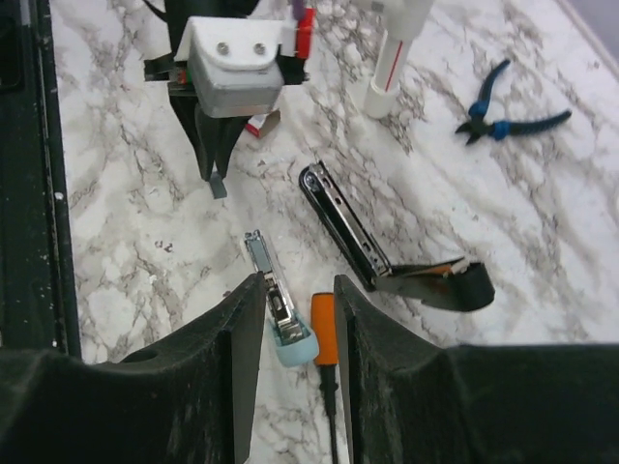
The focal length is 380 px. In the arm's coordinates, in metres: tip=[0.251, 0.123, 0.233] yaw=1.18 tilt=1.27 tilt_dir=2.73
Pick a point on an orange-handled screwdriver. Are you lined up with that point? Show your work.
Orange-handled screwdriver: at (323, 304)
Spot straight below the gripper: (292, 332)
Error right in the image ≈ 0.028 m
Error up in the image ≈ 0.037 m
Image right, in the arm's axes = (cos(yaw), sin(yaw)) = (cos(1.18), sin(1.18)) = (0.381, 0.925)
Image up, in the arm's axes = (-sin(yaw), cos(yaw)) = (-0.925, 0.381)
Move = error right * image right + error up * image up = 0.028 * (0.381, 0.925) + 0.037 * (-0.925, 0.381) = (-0.024, 0.040) m
Target = tip + move = (0.251, 0.123) + (-0.024, 0.040) = (0.227, 0.163) m
Distance to move = sqrt((-0.024)^2 + 0.040^2) = 0.047 m
Lined up (within 0.02 m)? 0.047 >= 0.02, so no
